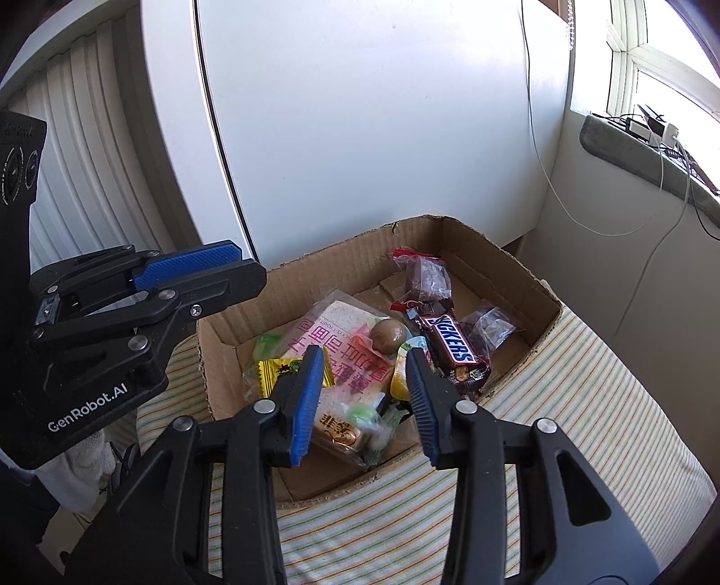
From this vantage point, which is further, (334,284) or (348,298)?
(334,284)

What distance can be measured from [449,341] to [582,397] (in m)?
0.154

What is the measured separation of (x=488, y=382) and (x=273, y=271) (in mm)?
200

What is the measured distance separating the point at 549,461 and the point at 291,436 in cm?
7.2

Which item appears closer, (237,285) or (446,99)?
(237,285)

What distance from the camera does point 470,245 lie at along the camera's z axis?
0.260 m

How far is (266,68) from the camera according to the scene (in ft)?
0.502

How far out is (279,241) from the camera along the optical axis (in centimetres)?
25.9

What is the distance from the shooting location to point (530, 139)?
14.51 inches

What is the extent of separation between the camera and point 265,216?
235mm

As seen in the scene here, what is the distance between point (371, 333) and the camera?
0.641 feet

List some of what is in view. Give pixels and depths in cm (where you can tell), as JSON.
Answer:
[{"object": "yellow packet", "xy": [275, 374]}, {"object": "shallow cardboard box", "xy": [504, 266], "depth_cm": 22.9}, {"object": "pink-printed bread bag", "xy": [347, 342], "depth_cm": 19.3}, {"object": "white panel", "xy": [360, 113], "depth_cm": 21.9}, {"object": "brown round snack", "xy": [388, 335], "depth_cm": 18.9}]

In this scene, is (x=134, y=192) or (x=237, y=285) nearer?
(x=237, y=285)

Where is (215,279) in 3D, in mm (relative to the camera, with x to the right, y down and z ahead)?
(-59, -2, 101)

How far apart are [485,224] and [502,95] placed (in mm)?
230

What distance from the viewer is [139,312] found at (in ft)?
0.224

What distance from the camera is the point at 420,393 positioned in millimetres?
94

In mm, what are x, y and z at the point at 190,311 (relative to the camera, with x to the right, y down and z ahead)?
(-63, 10, 88)
